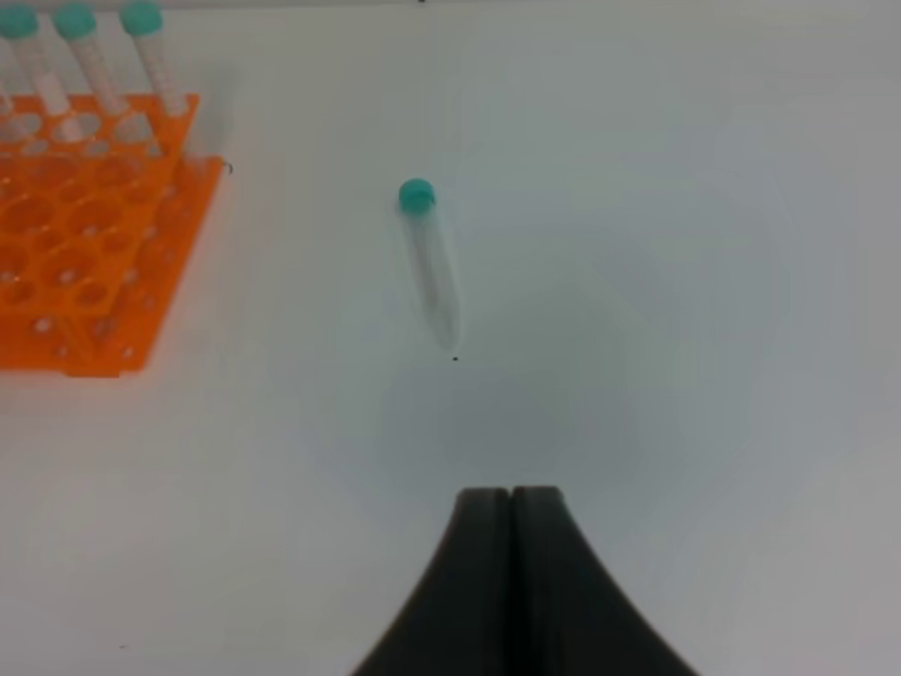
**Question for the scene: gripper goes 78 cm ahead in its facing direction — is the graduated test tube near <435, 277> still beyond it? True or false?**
False

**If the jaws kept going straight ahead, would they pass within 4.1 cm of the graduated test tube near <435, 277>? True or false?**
False

